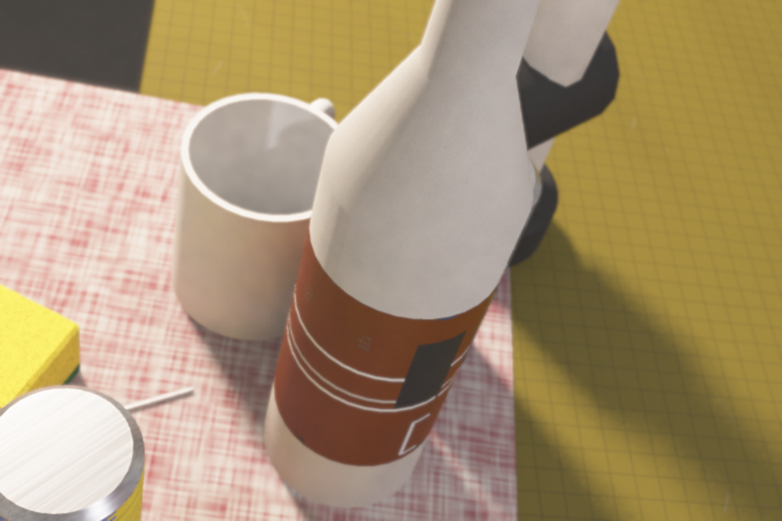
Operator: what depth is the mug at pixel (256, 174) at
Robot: 571 mm from the camera.
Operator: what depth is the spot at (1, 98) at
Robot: 621 mm from the camera.
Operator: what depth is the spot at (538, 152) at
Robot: 569 mm from the camera.
